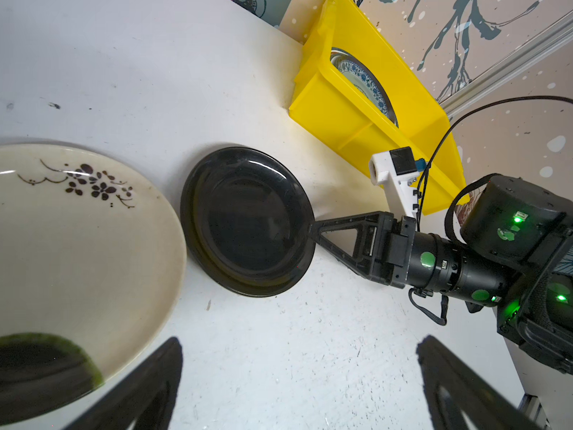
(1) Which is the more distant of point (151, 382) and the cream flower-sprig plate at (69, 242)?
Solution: cream flower-sprig plate at (69, 242)
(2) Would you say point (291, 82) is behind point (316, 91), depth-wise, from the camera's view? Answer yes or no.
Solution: yes
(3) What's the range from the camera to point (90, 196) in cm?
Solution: 19.3
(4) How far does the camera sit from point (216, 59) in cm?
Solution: 31.6
